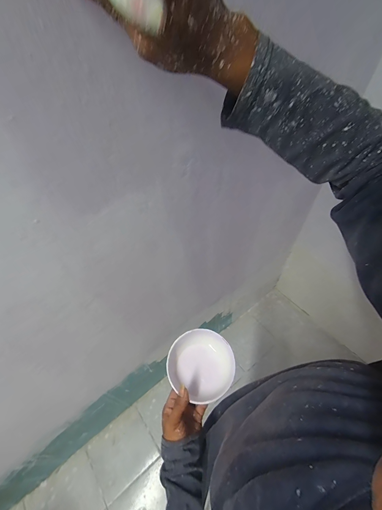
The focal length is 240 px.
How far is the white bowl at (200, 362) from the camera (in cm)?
50.1
